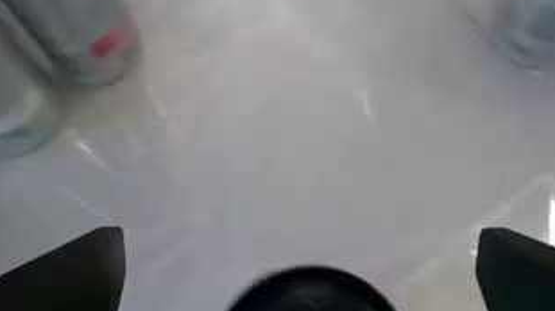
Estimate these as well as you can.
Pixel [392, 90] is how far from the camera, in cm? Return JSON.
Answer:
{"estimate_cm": 34.5}
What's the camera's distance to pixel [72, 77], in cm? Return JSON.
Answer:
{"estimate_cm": 34.1}
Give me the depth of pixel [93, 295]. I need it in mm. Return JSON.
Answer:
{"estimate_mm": 91}
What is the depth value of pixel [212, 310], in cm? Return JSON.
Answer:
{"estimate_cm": 30.3}
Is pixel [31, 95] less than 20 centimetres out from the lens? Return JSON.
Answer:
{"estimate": false}
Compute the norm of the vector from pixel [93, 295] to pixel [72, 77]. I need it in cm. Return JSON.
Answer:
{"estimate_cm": 27.6}
